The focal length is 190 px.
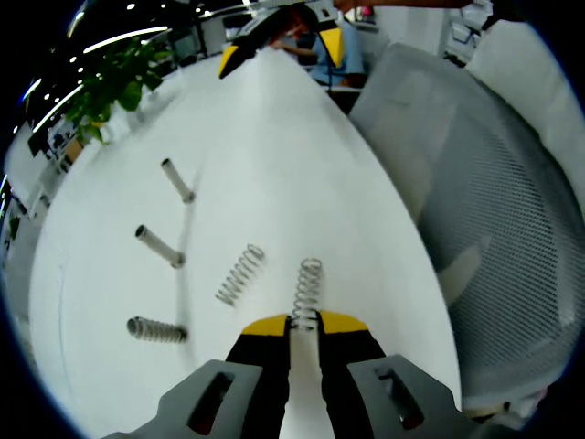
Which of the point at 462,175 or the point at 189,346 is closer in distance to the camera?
the point at 189,346

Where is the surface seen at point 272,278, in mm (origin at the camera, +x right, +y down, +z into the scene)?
(-21, 43, 148)

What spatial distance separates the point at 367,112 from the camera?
0.801 ft

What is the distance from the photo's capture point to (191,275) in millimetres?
149

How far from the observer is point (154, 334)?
87mm

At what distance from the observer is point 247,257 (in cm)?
15.7

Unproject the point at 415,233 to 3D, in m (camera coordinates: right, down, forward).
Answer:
(0.111, 0.010, 0.162)

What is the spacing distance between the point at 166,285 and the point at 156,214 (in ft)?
0.31

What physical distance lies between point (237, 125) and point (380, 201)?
24.5 centimetres

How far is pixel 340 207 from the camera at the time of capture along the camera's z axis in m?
0.18

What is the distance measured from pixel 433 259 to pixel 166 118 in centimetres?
59.3

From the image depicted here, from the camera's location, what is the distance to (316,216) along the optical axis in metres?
0.18

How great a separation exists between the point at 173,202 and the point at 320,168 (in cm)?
17.8

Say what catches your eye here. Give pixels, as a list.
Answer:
- grey mesh chair (475, 183)

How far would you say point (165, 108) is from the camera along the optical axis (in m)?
0.40

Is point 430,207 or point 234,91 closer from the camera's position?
point 430,207

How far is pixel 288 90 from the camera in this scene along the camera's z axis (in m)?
0.35

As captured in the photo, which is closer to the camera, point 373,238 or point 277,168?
point 373,238
